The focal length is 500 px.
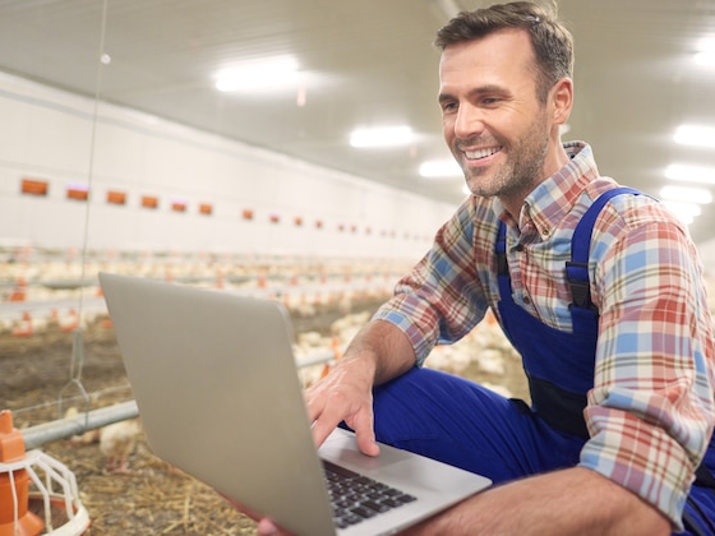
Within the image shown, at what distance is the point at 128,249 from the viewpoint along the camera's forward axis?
17.9 feet

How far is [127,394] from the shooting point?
8.07ft

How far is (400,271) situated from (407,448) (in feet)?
19.3

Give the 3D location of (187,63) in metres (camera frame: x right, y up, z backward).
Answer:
(-1.42, 1.71, -4.12)

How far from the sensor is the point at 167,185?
18.6 ft

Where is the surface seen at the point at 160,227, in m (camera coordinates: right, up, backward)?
(-2.33, 0.47, -5.82)

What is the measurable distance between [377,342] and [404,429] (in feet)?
0.68

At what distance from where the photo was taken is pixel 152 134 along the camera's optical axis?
5.35 metres

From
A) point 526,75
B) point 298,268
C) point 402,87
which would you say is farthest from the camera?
point 298,268

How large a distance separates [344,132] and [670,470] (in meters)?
4.99

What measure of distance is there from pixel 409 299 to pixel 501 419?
1.21ft

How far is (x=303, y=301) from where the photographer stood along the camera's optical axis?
5729 millimetres

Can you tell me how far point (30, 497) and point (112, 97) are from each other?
4.62 m

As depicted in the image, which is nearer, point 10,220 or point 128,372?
point 128,372

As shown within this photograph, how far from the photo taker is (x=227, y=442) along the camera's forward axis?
670 mm

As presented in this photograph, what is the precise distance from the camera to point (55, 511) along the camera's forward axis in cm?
119

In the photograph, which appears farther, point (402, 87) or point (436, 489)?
point (402, 87)

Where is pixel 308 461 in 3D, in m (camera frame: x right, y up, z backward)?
(-0.05, -0.21, -0.55)

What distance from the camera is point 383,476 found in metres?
0.80

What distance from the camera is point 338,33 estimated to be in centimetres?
322

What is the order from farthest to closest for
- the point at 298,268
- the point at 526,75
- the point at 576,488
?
the point at 298,268
the point at 526,75
the point at 576,488

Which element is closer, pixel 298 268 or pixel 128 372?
pixel 128 372

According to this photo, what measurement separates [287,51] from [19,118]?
7.12 ft
